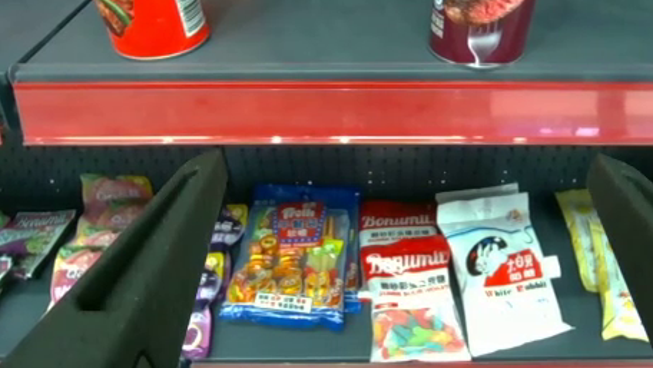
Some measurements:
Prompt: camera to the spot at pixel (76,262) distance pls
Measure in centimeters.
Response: Approximately 69.2 cm

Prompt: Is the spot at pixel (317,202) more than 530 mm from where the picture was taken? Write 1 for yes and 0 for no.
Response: 1

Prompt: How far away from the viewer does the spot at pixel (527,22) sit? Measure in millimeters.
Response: Approximately 288 mm

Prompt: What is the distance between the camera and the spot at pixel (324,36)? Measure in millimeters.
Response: Approximately 344 mm

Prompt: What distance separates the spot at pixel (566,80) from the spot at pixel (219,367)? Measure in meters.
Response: Approximately 0.517 m

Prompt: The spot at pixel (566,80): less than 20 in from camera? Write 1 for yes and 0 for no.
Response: 1

